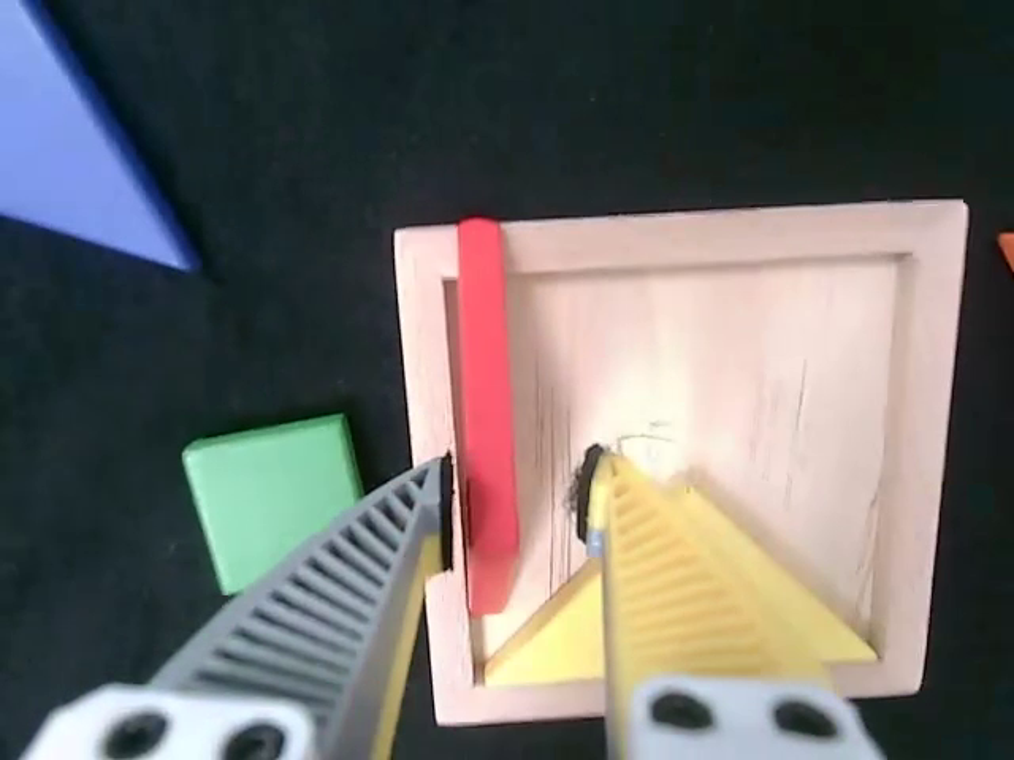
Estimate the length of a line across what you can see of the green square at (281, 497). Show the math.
Real size ~ 3.5 cm
Opposite edges: (200, 521), (358, 476)
Size in the image = sqrt((358 - 200)**2 + (521 - 476)**2) = 164 px
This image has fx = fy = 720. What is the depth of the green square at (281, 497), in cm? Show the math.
Depth = focal length * real size / size in the image = 720 * 3.5 / 164 = 15.4 cm
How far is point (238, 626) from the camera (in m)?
0.087
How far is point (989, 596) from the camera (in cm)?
17.7
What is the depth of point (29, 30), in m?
0.136
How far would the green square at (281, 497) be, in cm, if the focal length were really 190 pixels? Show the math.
Depth = focal length * real size / size in the image = 190 * 3.5 / 164 = 4.1 cm
